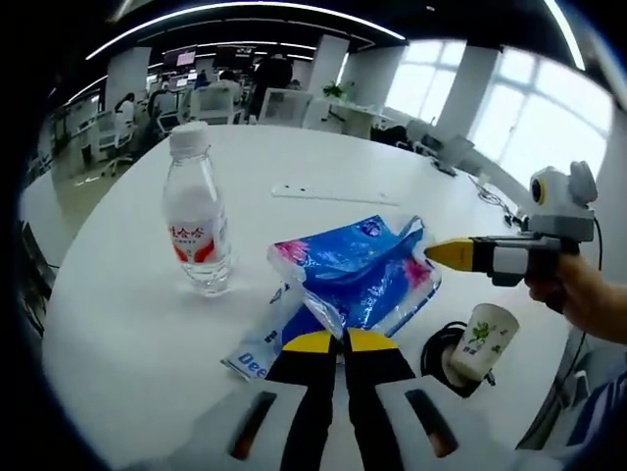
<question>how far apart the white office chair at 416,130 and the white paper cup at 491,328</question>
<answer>292.1 cm</answer>
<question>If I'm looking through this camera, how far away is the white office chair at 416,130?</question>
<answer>239.3 cm</answer>
